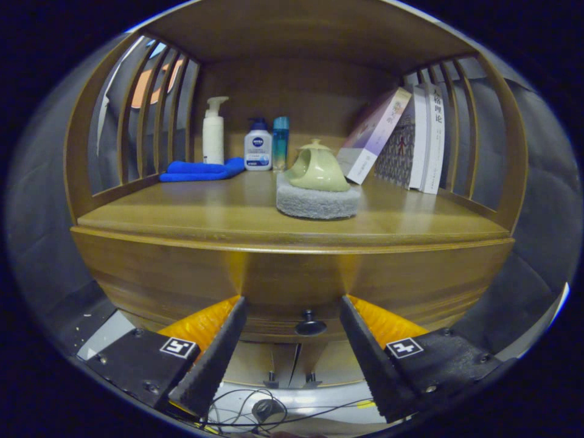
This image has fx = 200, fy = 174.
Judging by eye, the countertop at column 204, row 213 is 0.153m from the camera.
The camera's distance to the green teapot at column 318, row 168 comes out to 0.152m.
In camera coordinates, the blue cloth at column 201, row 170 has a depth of 0.308m.
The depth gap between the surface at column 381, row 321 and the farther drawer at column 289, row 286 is 0.035m.
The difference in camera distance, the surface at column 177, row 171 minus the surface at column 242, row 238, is 0.181m.
